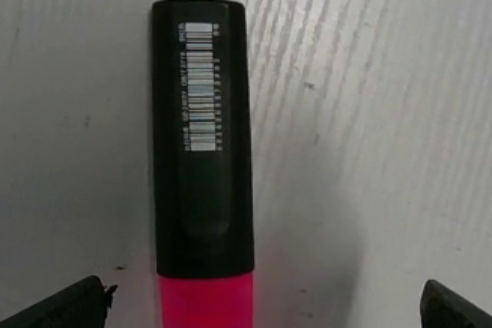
Question: Is the tool tip left of the pink-capped marker near (199, 36)?
Answer: no

Question: gripper pushed 30 mm where it points... still short of the pink-capped marker near (199, 36)?
Answer: yes

